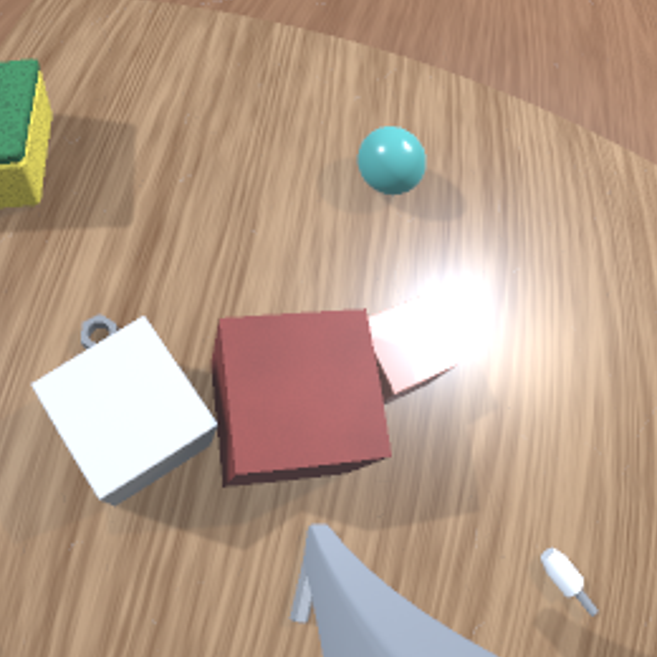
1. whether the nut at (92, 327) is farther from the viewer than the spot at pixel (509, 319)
No
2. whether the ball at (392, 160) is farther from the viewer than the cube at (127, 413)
Yes
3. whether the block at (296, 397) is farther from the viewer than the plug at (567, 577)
No
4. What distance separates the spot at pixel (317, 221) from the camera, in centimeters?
Approximately 23.9 cm.
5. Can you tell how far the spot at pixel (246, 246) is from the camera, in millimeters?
Roughly 226 mm.
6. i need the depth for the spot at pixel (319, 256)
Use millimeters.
Roughly 233 mm from the viewpoint.
